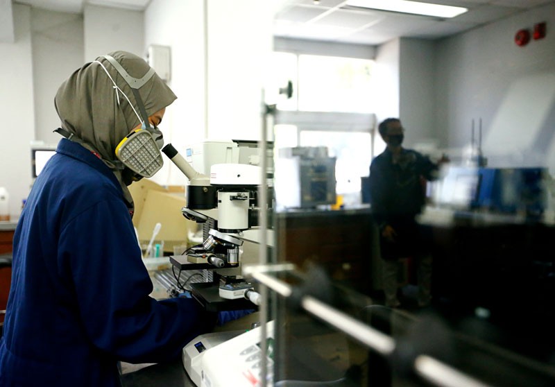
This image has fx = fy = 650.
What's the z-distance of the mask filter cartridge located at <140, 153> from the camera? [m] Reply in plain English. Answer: The camera is separated from the mask filter cartridge located at <140, 153> by 1.42 metres.
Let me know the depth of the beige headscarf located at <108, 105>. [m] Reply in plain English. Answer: In this image, the depth of the beige headscarf located at <108, 105> is roughly 1.43 metres.
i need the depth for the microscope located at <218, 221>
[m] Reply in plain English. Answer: The camera's distance to the microscope located at <218, 221> comes out to 1.47 metres.
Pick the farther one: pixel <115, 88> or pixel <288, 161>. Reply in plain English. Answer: Of the pair pixel <115, 88> and pixel <288, 161>, the one farther out is pixel <115, 88>.
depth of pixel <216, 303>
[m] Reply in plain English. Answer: The range from the camera to pixel <216, 303> is 1.37 metres.
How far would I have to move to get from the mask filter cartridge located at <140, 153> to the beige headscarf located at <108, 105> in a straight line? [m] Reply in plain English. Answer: The straight-line distance between the mask filter cartridge located at <140, 153> and the beige headscarf located at <108, 105> is 0.13 metres.
